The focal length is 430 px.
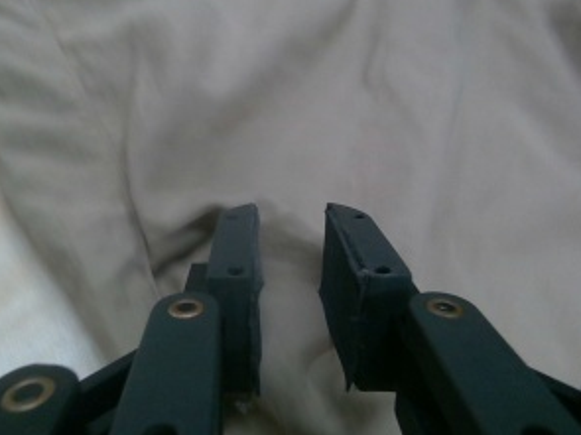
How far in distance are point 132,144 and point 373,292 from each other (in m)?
0.080

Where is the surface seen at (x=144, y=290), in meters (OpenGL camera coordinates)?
(-0.033, -0.016, -0.094)

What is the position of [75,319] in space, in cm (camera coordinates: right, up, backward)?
(-4.4, -2.1, -8.4)

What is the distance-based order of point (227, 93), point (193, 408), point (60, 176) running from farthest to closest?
point (227, 93) > point (60, 176) > point (193, 408)

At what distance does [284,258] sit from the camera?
11.3cm

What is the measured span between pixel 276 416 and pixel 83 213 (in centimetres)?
6.4

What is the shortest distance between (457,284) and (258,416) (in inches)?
3.42

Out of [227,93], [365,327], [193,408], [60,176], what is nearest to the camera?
[193,408]

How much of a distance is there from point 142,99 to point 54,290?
0.071 m

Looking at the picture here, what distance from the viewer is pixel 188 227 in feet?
0.352

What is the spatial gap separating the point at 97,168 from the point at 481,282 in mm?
128

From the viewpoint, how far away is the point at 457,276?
0.149m

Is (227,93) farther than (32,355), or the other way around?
(227,93)

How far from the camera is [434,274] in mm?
144

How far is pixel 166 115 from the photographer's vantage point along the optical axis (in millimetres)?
131

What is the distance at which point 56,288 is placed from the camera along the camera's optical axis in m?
0.085

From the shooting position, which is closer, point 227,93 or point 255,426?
point 255,426

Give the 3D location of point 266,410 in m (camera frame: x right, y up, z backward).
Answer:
(-0.005, -0.040, -0.089)

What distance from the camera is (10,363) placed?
0.091 metres

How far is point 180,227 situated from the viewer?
0.348ft

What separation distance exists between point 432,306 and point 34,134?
105 mm

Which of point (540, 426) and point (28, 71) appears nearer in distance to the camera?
point (540, 426)

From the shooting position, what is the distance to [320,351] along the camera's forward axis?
0.321 feet
